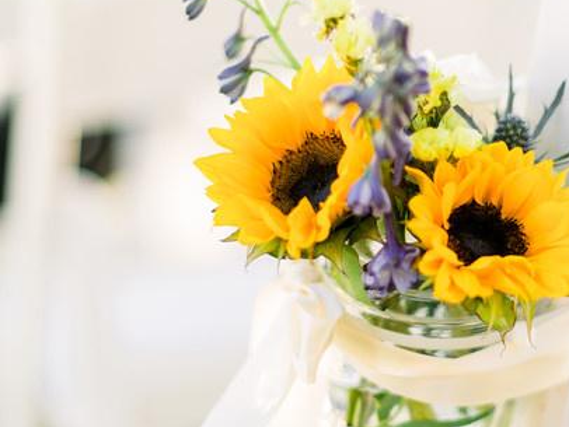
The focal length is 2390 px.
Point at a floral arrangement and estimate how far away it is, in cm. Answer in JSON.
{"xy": [379, 170], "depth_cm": 106.4}
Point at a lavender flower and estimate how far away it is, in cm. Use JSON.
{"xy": [383, 107], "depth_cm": 105.3}
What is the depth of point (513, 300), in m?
1.14
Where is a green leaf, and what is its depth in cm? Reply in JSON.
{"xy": [440, 423], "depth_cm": 126.1}
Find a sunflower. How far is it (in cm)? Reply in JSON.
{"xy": [286, 163], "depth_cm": 114.9}
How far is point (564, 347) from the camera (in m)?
1.19
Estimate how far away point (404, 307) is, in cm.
118.8
